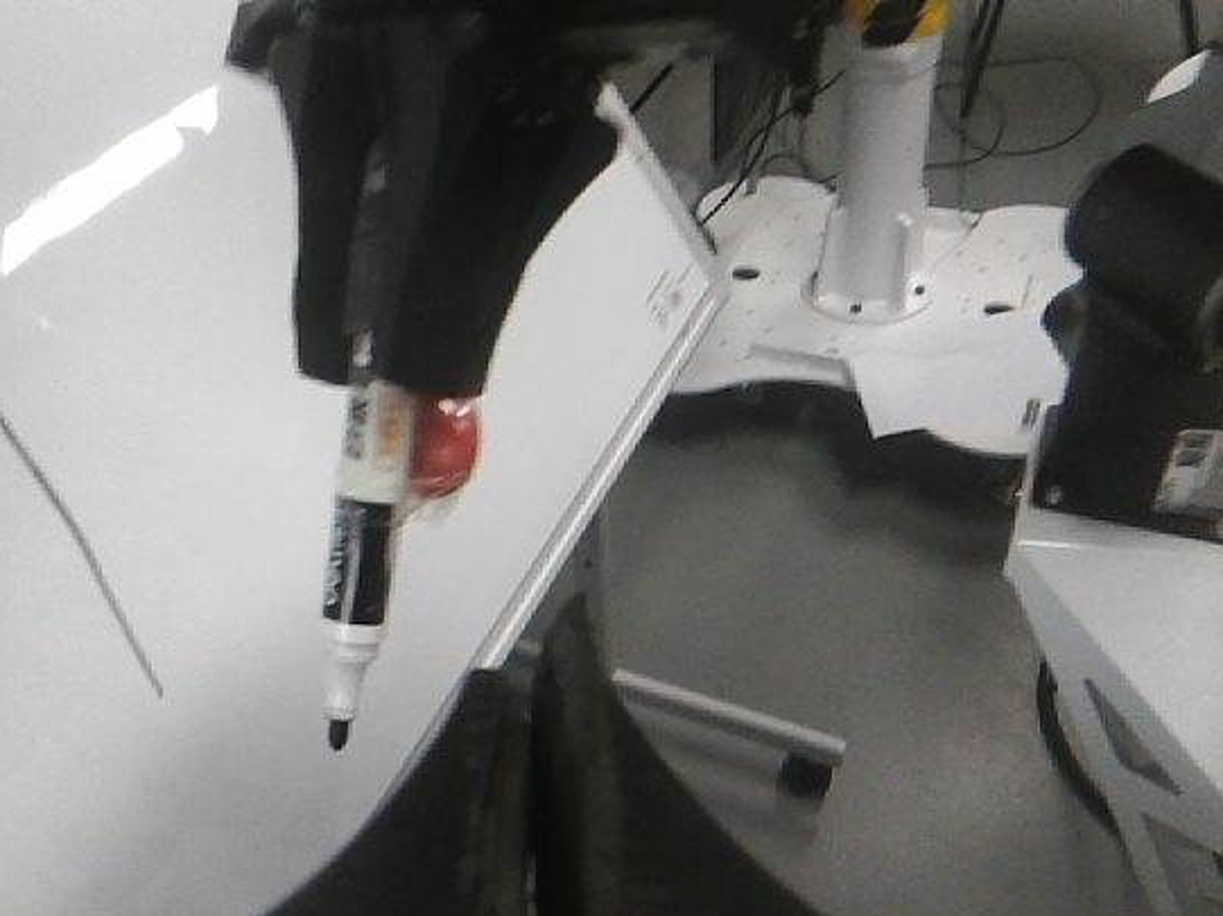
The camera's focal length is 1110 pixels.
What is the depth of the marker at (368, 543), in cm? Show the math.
True size ≈ 1.3 cm
Edges: (331, 538), (394, 547)
Size in pixels = √((394 - 331)² + (547 - 538)²) = 64 px
Distance = focal length · true size / size in pixels = 1110 · 1.3 / 64 = 22.5 cm
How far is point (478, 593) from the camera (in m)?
0.576
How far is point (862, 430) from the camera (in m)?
1.736
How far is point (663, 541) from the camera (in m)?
1.599
